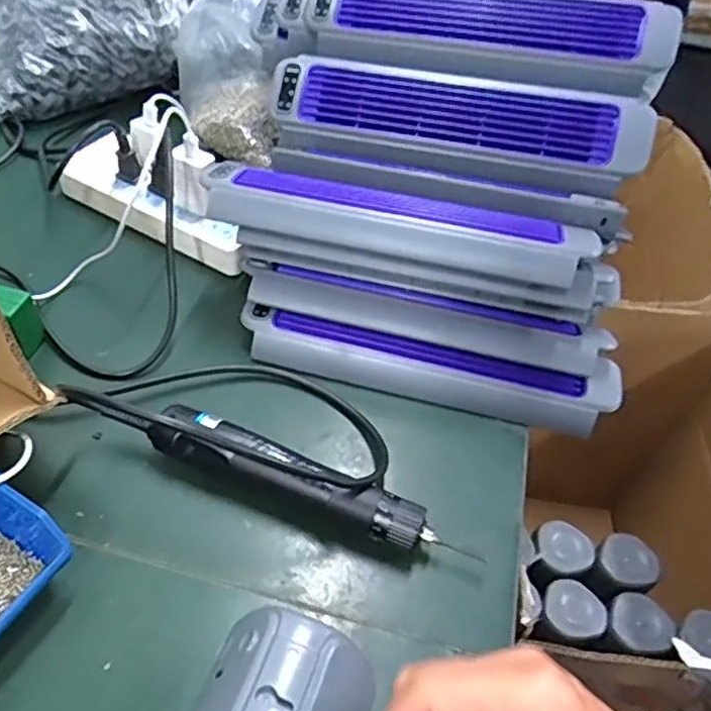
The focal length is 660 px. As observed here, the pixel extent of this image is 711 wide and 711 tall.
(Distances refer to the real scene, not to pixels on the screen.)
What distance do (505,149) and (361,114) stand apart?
120 millimetres

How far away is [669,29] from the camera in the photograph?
0.565m

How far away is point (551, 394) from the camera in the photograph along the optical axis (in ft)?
1.726

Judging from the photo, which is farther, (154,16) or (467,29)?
(154,16)

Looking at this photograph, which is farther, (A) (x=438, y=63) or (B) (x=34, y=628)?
(A) (x=438, y=63)

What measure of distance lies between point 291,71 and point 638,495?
1.130 meters

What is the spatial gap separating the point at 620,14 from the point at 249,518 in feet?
1.620

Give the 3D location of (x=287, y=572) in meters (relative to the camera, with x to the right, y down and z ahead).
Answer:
(-0.046, 0.144, 0.420)

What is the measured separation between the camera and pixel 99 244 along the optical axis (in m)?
0.634

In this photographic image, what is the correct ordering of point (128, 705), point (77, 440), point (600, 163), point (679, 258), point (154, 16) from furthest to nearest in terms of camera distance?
point (679, 258)
point (154, 16)
point (600, 163)
point (77, 440)
point (128, 705)

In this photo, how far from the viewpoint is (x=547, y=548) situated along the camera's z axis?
917 mm

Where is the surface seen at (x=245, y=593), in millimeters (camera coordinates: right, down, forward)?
(-71, 153, 405)

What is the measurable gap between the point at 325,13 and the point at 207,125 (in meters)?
0.190

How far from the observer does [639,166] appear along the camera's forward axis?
539 millimetres

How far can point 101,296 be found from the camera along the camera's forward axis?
58.1cm

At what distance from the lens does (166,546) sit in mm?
423

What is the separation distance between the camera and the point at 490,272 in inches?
19.84

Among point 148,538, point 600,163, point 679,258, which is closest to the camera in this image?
point 148,538

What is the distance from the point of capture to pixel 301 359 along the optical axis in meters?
0.535

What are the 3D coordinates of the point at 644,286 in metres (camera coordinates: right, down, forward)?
(0.607, -0.140, 1.501)

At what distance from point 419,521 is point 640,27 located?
435 mm

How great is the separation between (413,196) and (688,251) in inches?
40.73

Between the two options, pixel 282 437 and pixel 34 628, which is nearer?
pixel 34 628
